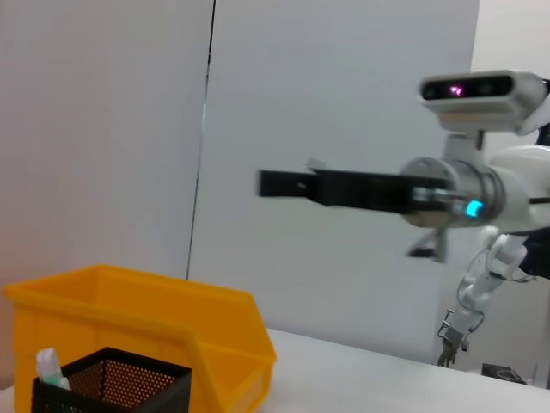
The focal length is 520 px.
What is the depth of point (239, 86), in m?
0.829
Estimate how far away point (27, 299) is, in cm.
44.9
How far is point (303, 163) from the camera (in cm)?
80.4
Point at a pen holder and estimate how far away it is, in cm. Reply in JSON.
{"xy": [112, 380], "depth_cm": 37.6}
